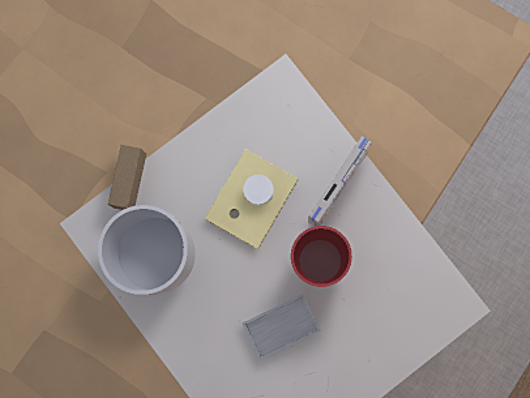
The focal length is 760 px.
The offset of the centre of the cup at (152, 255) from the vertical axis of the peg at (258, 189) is 12.1 centimetres.
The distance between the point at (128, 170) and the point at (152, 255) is 8.7 centimetres.
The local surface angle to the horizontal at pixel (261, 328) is 1°.
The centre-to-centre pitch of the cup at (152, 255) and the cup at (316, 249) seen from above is 16.4 centimetres.
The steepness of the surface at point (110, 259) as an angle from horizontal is 88°.
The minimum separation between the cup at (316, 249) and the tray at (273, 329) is 1.3 centimetres.
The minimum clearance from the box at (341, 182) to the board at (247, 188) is 3.0 centimetres.
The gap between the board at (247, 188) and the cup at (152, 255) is 2.0 centimetres.
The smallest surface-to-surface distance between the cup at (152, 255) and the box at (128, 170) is 0.7 centimetres.
